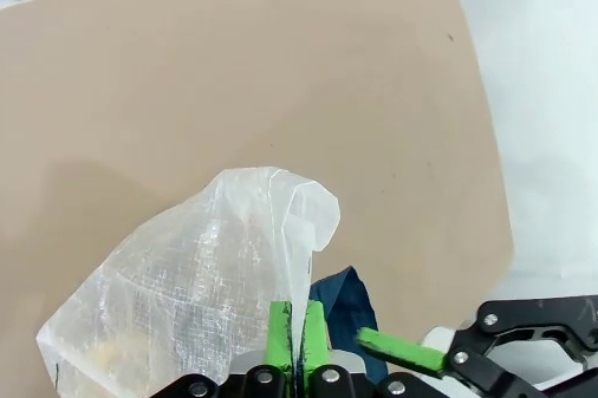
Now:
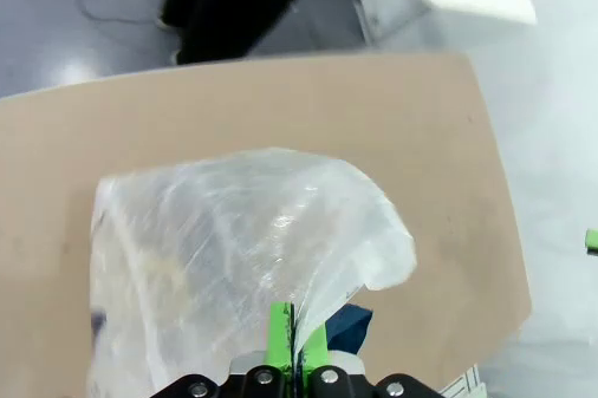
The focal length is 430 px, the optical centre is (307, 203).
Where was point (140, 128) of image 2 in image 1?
[7, 82]
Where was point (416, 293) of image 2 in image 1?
[391, 259]
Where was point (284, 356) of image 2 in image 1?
on the gripper
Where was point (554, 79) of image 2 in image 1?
out of view
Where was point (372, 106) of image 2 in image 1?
[334, 22]
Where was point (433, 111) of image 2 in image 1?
[408, 27]
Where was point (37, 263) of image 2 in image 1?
out of view
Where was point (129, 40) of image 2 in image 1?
out of view
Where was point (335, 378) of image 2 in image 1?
on the gripper
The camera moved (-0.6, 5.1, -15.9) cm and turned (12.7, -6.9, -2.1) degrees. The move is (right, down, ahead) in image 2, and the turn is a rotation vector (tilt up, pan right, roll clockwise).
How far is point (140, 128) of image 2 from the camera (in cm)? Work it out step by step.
Same point in image 1: (7, 82)
Lens distortion: too large to triangulate
Depth by eye ≈ 48.6 cm
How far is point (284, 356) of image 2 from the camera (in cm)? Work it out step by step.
Same point in image 1: it moves with the camera, so can't triangulate
Depth by eye ≈ 11.6 cm
